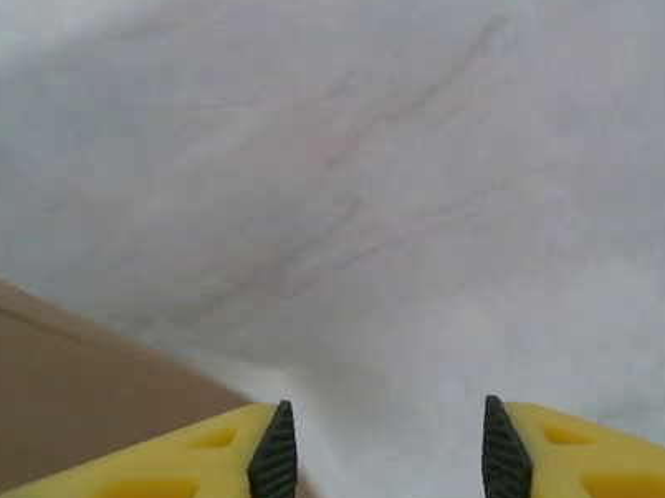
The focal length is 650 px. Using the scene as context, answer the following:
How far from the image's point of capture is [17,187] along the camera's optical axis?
329mm

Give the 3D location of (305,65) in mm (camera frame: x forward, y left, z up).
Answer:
(285, 12, 82)

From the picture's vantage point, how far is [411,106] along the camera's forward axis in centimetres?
26.0

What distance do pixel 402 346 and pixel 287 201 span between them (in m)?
0.078

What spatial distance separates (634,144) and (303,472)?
16.5 cm

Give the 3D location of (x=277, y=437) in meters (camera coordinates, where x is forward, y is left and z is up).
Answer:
(0.086, 0.007, -0.024)

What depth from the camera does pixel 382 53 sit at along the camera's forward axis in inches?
10.71

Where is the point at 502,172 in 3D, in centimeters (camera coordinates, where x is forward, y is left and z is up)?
(23.9, -6.4, 2.9)

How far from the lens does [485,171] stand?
241 mm

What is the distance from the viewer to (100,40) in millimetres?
337

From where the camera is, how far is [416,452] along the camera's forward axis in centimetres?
22.5

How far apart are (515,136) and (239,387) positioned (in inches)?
5.60

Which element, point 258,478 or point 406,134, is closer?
point 258,478

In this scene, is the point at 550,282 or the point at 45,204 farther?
the point at 45,204

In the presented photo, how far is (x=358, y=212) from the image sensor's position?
0.257 metres

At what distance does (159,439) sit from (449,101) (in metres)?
0.203

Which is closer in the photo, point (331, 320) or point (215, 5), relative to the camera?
point (331, 320)

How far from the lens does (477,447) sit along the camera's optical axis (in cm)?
21.8

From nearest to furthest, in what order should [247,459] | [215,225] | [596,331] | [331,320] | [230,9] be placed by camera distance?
[247,459] < [596,331] < [331,320] < [215,225] < [230,9]

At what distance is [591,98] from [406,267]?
0.094m

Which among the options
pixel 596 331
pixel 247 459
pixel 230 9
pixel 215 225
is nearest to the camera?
pixel 247 459

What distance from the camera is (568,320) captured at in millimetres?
217

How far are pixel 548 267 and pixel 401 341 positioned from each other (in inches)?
2.31
